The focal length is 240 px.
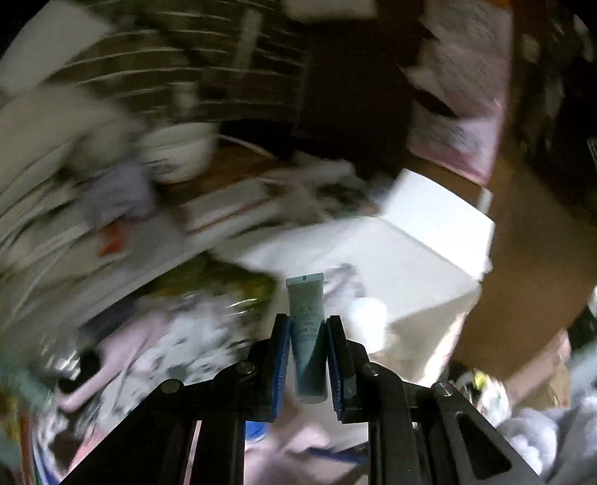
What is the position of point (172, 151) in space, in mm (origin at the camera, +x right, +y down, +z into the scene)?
(-151, -112, 252)

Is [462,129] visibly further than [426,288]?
Yes

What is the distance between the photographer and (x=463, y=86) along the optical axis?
30.9 cm

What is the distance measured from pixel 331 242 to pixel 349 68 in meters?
0.549

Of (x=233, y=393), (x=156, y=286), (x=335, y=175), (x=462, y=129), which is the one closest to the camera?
(x=233, y=393)

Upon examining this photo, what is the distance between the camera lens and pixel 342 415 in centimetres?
5.9

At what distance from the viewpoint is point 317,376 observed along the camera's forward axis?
0.102m

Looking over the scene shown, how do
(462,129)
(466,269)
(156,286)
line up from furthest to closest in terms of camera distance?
(462,129), (156,286), (466,269)

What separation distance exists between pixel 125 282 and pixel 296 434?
24.9cm

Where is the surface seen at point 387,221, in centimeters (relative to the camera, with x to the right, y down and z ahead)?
(10.3, -2.5, 27.0)

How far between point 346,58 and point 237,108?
1.060ft

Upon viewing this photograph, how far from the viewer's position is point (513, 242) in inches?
15.16

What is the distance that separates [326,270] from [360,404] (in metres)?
0.186

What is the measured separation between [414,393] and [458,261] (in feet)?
0.741

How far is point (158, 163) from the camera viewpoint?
0.257m

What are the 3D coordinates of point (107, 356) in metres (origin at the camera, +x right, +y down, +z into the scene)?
(-0.221, 0.124, 0.193)

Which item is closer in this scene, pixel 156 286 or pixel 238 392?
pixel 238 392

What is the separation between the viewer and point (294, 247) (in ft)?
0.742

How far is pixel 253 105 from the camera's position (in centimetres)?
60.8

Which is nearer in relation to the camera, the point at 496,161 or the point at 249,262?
the point at 249,262

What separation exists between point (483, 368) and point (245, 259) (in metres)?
0.788

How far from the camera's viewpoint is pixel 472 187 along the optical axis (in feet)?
1.356

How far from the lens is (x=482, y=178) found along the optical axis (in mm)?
384
